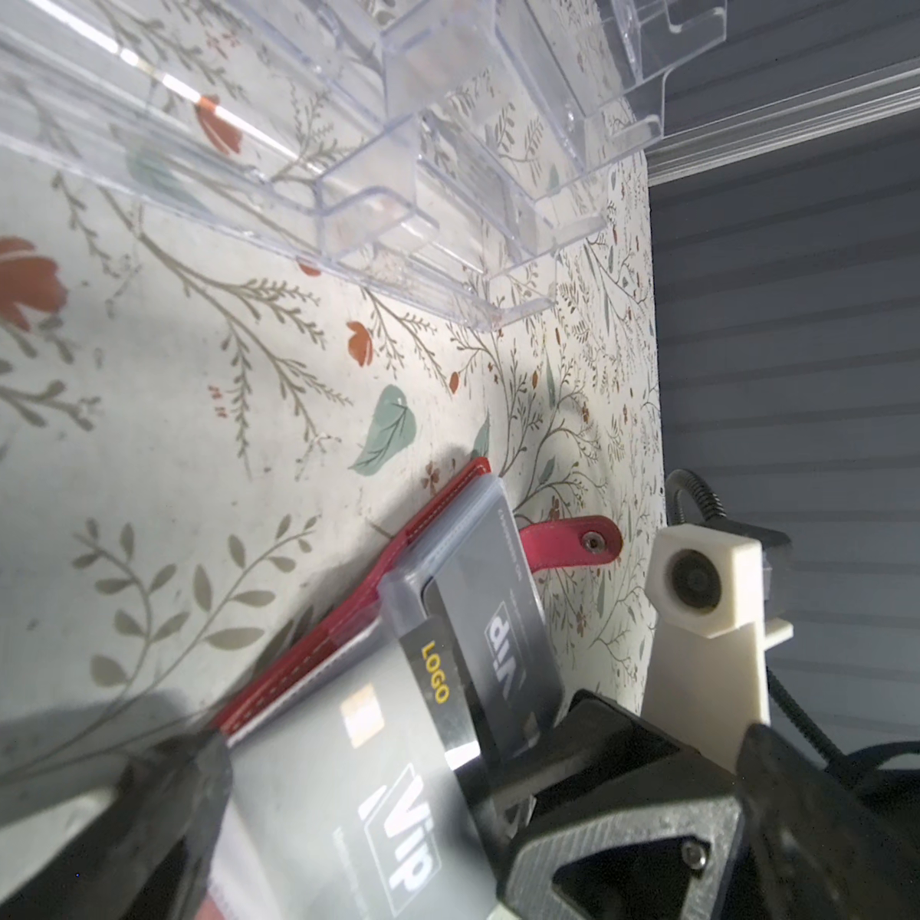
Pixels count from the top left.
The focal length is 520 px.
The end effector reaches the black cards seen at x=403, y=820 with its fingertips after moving 2 centimetres left, 4 centimetres down and 1 centimetre forward.
